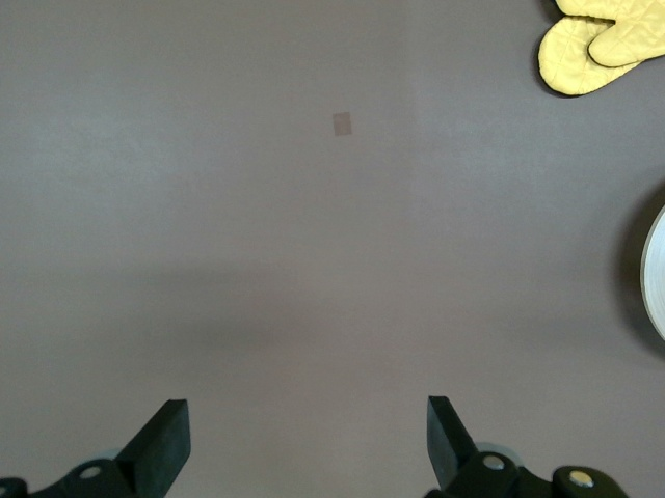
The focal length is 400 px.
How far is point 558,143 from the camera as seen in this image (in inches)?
21.28

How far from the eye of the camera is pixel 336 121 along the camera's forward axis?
1.802 ft

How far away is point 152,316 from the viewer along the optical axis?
59.9cm

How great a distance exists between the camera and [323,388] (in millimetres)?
602

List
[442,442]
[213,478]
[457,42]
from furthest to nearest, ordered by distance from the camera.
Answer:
[213,478] → [457,42] → [442,442]

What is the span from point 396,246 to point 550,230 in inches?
8.43

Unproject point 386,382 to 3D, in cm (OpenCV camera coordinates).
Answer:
(7.4, 19.1, 59.6)

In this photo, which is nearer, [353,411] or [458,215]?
[458,215]

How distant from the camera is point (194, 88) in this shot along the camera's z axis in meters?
0.551

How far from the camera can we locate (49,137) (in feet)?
1.864

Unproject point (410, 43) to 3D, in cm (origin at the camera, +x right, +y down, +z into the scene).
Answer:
(10.0, -28.0, 53.1)

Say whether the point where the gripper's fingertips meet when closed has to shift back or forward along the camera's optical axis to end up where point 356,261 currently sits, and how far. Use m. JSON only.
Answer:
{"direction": "forward", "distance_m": 0.408}

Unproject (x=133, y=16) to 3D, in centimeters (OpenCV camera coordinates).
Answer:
(-27.4, -32.3, 54.1)

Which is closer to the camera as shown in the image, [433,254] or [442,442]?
[442,442]

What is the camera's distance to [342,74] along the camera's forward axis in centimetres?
54.0

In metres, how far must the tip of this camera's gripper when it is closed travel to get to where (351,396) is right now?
0.464

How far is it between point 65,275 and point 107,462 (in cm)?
59.6

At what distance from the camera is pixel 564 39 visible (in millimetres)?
508

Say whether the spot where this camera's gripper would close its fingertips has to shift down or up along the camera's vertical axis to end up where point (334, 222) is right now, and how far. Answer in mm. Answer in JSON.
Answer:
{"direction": "up", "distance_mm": 106}

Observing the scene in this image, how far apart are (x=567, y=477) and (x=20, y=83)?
2.428 feet

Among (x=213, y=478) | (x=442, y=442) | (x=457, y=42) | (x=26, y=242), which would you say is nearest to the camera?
(x=442, y=442)

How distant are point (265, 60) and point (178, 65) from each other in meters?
0.121

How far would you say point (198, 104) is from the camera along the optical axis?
1.816 feet

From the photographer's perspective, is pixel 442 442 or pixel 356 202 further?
pixel 356 202

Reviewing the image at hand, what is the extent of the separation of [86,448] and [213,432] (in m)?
0.210

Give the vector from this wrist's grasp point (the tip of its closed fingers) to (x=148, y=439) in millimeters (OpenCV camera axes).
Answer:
(-47, -5, -42)

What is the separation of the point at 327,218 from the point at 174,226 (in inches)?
8.76
